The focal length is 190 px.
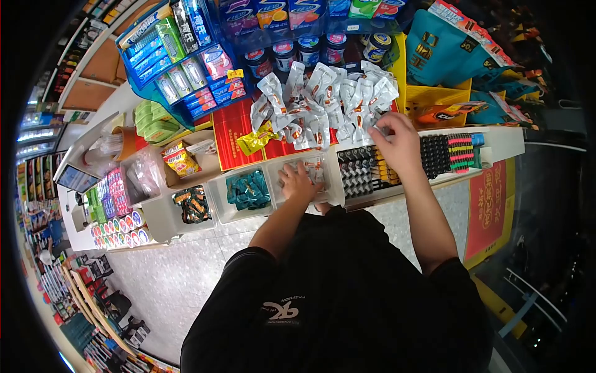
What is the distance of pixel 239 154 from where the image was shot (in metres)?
0.399

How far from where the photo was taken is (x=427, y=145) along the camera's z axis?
0.389m

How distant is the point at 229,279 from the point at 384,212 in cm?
133.2

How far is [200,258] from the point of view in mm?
1441

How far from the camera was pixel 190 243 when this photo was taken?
1376mm

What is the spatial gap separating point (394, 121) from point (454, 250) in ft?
0.938

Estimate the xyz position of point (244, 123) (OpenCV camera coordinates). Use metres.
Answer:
(-0.132, -0.157, 0.383)

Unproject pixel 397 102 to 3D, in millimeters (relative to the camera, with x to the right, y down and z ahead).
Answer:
(223, -222, 380)

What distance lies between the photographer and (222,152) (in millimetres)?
398

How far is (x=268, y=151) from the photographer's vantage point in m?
0.401

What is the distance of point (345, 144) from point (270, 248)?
0.265 m

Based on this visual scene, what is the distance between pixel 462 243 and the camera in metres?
1.393

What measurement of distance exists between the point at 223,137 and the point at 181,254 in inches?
59.86

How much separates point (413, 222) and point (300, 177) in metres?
0.344

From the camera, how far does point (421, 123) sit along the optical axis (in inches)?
17.76

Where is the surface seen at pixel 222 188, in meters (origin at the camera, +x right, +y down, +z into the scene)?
(-0.308, -0.025, 0.661)

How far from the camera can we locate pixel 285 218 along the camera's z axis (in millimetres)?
411
